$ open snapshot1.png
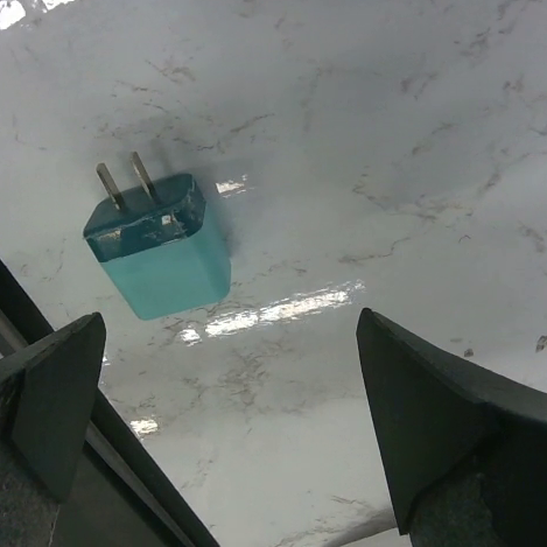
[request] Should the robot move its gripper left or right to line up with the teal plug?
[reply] Left.
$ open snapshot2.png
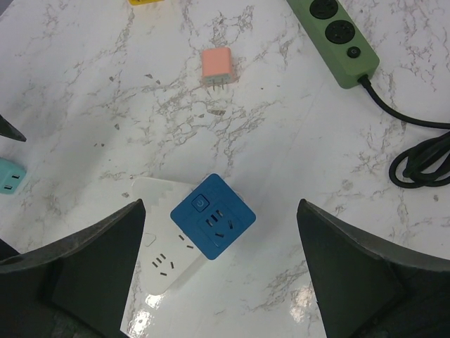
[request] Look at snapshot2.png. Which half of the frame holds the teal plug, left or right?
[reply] Left.
